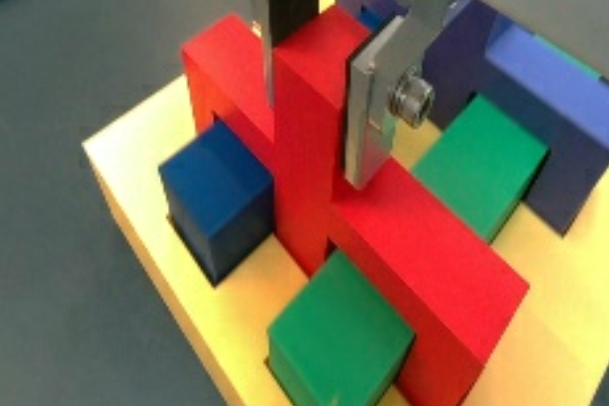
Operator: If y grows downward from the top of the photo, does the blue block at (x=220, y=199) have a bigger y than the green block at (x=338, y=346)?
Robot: no
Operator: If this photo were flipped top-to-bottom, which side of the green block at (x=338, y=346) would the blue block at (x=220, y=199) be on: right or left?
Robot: left
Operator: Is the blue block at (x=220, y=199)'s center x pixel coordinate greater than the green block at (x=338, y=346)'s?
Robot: no
